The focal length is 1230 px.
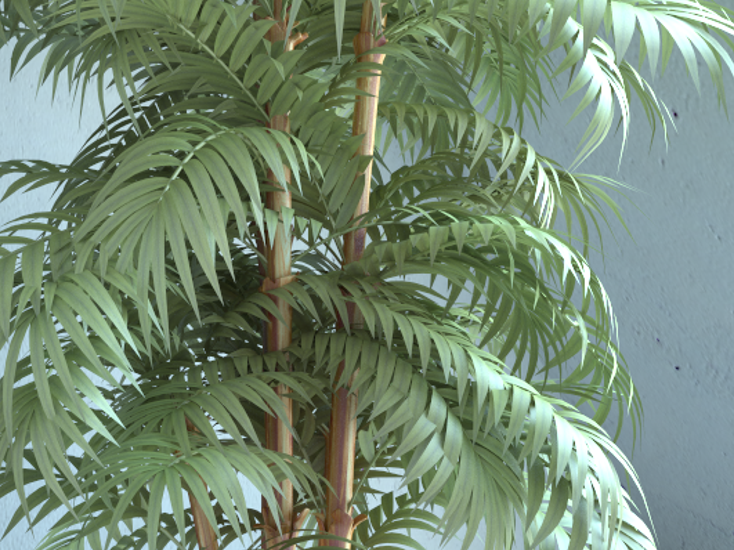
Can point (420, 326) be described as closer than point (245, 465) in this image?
No

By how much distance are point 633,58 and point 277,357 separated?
113cm

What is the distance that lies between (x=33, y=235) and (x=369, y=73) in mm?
1149

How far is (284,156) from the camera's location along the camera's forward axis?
1195 mm

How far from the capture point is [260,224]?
1.05m

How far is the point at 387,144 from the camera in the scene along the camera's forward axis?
1.70 metres

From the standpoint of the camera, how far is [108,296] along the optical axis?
95 cm

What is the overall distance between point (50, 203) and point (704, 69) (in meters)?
1.16

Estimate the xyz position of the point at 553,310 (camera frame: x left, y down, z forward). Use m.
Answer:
(-0.18, 0.03, 1.23)

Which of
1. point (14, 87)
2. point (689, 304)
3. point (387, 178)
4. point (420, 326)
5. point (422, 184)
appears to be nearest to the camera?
point (420, 326)

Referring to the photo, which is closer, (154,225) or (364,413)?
(154,225)

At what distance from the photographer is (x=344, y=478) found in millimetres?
1259

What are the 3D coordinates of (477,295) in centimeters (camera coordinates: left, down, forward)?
(-12, 2, 136)

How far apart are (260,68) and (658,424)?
180 centimetres

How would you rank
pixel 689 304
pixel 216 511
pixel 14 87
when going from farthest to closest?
pixel 689 304 > pixel 14 87 > pixel 216 511

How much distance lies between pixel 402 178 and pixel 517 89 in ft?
0.93

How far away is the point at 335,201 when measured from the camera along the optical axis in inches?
49.5

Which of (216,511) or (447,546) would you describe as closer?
(216,511)

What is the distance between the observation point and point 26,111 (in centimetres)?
220

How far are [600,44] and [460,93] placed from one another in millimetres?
403

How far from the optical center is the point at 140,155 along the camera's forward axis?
1030 millimetres

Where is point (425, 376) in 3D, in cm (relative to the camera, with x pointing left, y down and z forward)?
(-5, 9, 114)

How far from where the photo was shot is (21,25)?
2197 millimetres
